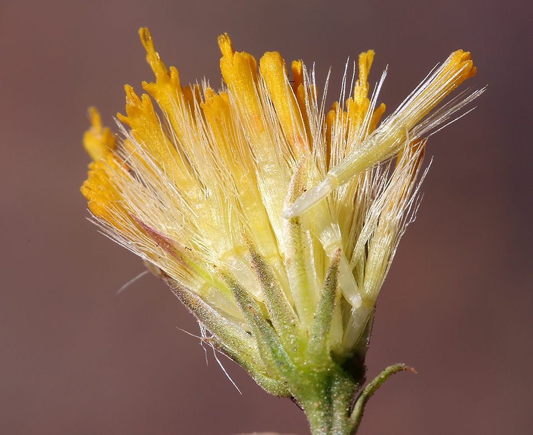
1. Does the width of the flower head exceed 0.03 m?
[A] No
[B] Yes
[A] No
